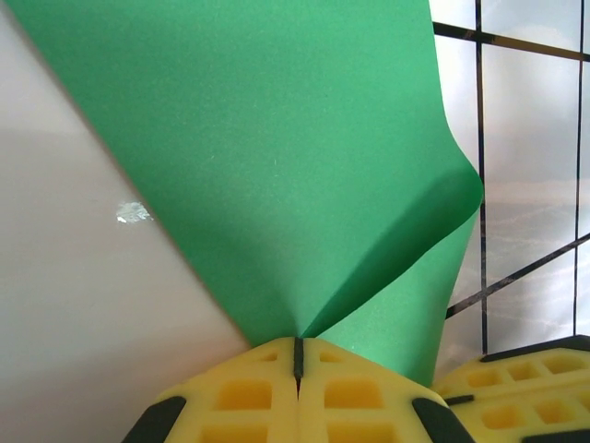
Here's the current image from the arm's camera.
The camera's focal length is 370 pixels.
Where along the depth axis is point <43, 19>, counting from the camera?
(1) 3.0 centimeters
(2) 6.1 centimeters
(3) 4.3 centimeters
2
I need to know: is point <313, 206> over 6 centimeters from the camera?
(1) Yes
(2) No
1
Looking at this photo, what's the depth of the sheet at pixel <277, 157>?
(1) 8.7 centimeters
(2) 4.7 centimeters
1
